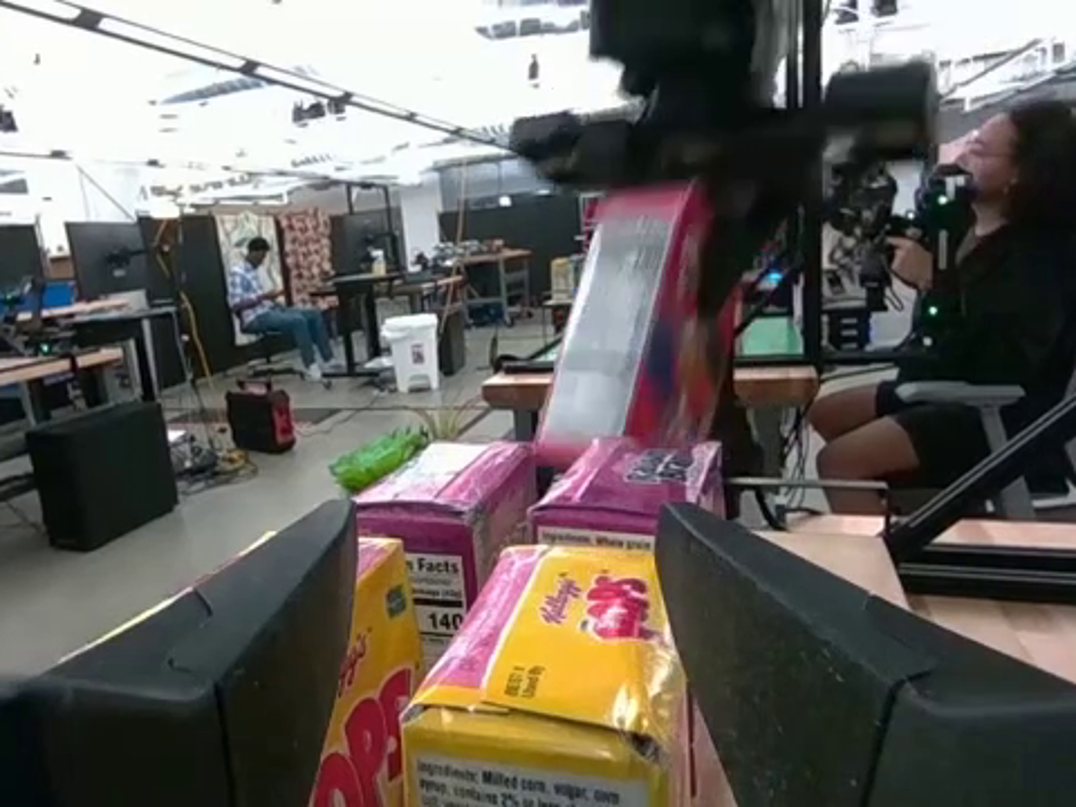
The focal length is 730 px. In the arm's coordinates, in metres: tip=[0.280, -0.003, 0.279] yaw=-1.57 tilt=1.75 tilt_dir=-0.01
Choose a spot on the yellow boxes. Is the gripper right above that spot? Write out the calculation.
Yellow boxes: pixel (559, 671)
Going straight down, the gripper lands at: (530, 706)
Gap right in the picture ~ 0.006 m
Gap up in the picture ~ 0.008 m
Picture right, in the arm's axes = (cos(yaw), sin(yaw)) = (cos(-1.57), sin(-1.57)) = (0.001, -1.000)
Picture up, in the arm's axes = (-sin(yaw), cos(yaw)) = (1.000, 0.001)
Move = gap right * picture right + gap up * picture up = 0.006 * (0.001, -1.000) + 0.008 * (1.000, 0.001) = (0.008, -0.006) m
New position = tip + move = (0.280, -0.003) + (0.008, -0.006) = (0.288, -0.009) m
Distance to move = sqrt(0.008**2 + (-0.006)**2) = 0.010 m
Lined up (within 0.02 m)? 0.010 < 0.02, so yes
